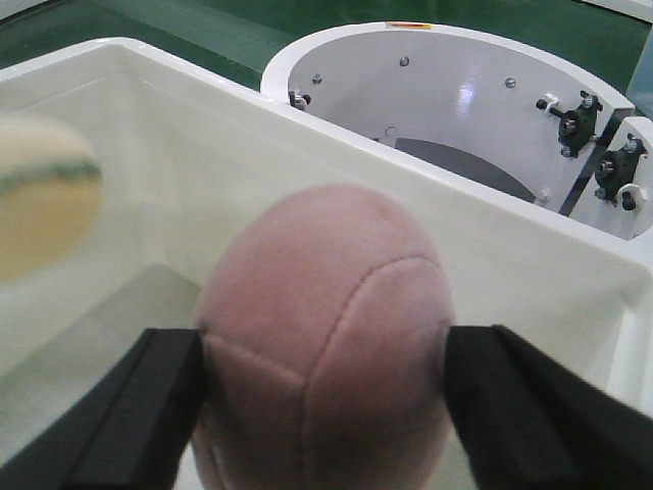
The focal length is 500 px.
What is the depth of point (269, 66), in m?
0.689
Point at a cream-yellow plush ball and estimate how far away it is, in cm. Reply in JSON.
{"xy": [41, 195], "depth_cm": 26.3}
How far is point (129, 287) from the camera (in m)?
0.444
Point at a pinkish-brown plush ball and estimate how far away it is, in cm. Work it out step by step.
Location: (327, 307)
Endpoints: (204, 335), (444, 343)
Size in pixels = √((444 − 204)² + (343 − 335)²) = 240 px
Actual size ≈ 5.1 cm
Distance from the camera = focal length × actual size / size in pixels = 500 × 5.1 / 240 = 10.6 cm
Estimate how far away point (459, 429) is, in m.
0.098
